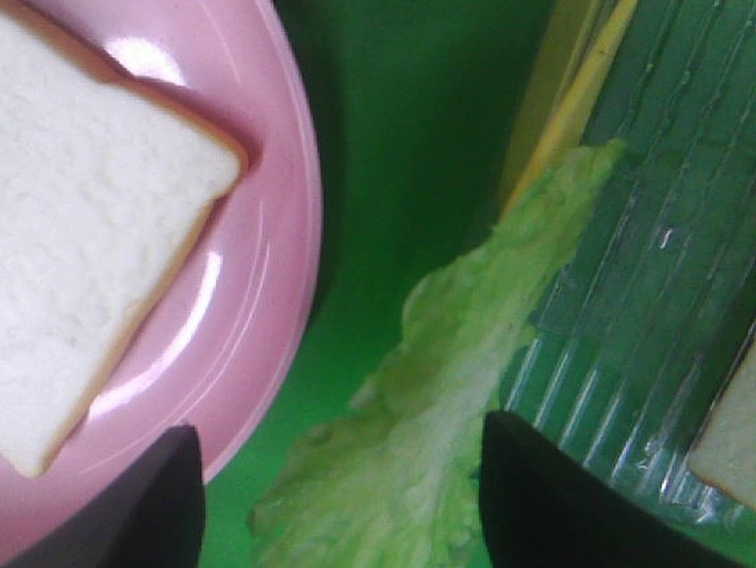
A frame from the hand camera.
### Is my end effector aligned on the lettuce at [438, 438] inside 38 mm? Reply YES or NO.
YES.

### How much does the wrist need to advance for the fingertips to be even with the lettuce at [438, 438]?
0.9 in.

